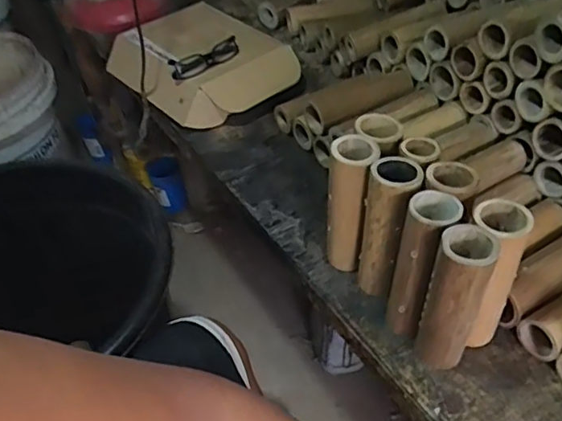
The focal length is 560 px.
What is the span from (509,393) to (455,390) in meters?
0.057

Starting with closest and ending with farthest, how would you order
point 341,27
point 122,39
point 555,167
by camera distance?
point 555,167 < point 122,39 < point 341,27

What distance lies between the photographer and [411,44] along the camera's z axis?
886 millimetres

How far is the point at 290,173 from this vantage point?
87.8cm

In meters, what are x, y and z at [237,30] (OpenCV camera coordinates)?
(-0.079, -0.329, 1.042)

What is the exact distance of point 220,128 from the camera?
964 millimetres

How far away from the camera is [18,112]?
1.164 meters

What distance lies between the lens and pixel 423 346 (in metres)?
0.620

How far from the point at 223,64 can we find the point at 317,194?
307mm

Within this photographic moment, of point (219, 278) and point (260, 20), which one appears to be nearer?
point (260, 20)

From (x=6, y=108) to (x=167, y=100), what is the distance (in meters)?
0.402

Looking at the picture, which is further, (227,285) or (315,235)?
(227,285)

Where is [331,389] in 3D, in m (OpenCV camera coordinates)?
(0.106, 0.375, 1.170)

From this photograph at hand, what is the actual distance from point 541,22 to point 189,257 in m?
0.999

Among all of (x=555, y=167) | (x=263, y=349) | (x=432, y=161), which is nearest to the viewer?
(x=432, y=161)

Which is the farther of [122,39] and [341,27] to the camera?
[341,27]

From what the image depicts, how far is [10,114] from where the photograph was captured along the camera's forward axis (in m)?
1.149

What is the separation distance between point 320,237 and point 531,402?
0.328 m

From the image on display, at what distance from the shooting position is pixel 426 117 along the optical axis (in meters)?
0.848

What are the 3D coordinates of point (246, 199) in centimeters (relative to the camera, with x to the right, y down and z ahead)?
(-5.1, -1.6, 84.2)

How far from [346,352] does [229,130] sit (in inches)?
19.66

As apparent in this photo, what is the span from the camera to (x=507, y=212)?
56.6 centimetres

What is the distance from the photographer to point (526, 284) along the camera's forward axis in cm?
64.3
